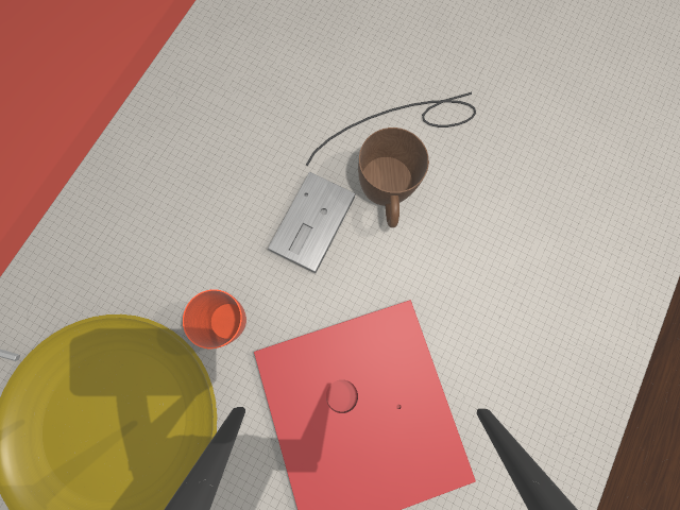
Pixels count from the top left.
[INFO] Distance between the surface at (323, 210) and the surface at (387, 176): 91 mm
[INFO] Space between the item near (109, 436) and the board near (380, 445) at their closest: 50 mm
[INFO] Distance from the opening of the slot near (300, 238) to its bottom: 7 mm
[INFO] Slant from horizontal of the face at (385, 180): 0 degrees
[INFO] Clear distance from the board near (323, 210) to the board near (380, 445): 64 mm
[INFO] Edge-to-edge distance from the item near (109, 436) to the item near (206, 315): 19 mm
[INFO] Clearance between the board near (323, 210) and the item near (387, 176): 10 mm
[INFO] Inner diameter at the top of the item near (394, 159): 74 mm
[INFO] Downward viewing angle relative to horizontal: 79 degrees
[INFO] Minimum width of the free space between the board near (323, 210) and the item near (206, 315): 69 mm
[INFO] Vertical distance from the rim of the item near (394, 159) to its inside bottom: 60 mm
